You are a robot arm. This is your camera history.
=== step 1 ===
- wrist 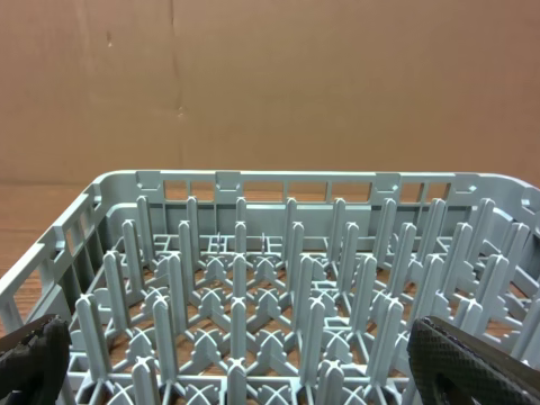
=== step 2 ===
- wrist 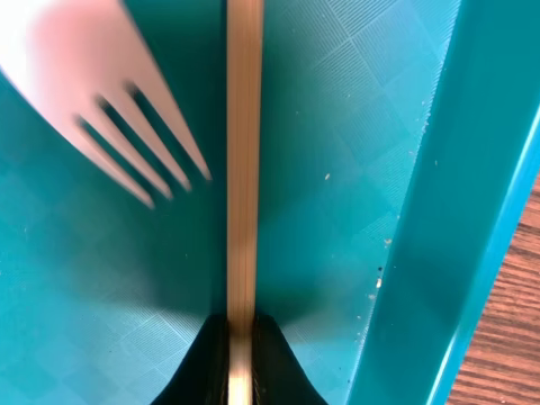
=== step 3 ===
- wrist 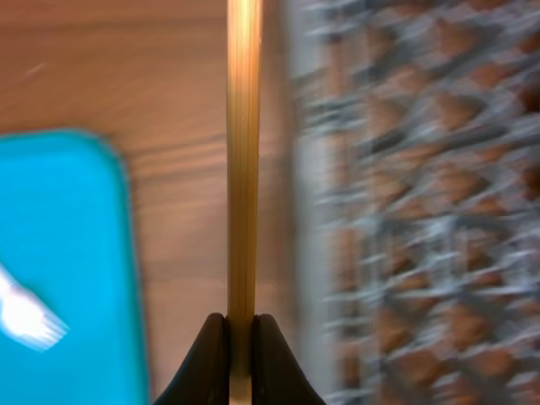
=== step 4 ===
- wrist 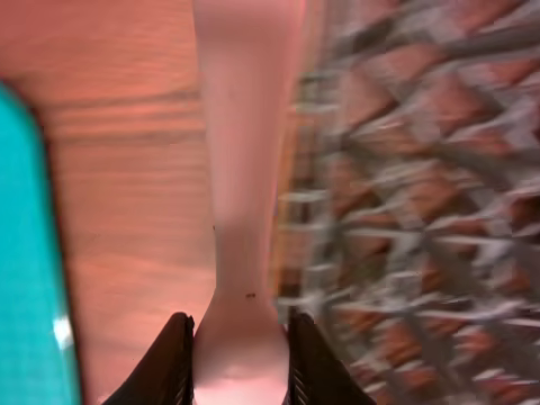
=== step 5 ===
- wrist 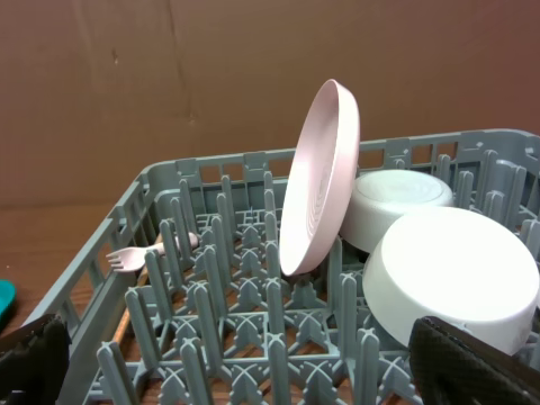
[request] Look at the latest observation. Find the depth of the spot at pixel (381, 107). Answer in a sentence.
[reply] Its depth is about 57.3 centimeters.
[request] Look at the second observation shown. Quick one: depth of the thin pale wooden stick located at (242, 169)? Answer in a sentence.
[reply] I'd estimate 8.1 centimeters.
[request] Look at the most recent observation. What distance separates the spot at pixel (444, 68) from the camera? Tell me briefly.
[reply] Estimated at 54.9 centimeters.
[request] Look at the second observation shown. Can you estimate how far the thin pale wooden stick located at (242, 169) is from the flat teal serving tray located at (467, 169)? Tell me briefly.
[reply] 4.7 centimeters
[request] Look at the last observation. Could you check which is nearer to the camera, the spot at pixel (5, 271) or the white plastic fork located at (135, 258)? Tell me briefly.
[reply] The white plastic fork located at (135, 258).
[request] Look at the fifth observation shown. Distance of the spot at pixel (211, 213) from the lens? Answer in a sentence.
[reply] Its depth is about 52.0 centimeters.
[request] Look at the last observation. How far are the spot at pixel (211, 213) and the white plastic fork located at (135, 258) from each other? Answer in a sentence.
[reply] That's roughly 17.2 centimeters.
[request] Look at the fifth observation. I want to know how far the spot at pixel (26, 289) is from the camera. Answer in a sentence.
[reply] That's 42.3 centimeters.
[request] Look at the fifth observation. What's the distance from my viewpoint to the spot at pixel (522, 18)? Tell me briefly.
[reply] Maybe 52.4 centimeters.
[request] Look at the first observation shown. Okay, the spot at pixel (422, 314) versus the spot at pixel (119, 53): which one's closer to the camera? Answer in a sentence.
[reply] It looks like the spot at pixel (422, 314) is nearer.
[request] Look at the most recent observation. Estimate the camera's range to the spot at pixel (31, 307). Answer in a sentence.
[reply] The depth is 39.2 centimeters.
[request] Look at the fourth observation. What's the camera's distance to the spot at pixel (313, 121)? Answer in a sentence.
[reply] It's roughly 22.1 centimeters from the lens.
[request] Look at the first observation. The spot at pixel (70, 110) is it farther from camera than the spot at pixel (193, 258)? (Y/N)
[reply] Y
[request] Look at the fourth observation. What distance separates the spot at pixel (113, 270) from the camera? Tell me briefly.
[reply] Approximately 25.6 centimeters.
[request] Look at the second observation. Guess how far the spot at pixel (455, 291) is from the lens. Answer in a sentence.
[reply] Its depth is about 8.2 centimeters.
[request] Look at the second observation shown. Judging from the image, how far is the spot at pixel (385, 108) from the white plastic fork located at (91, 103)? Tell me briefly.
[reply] Roughly 6.5 centimeters in a straight line.
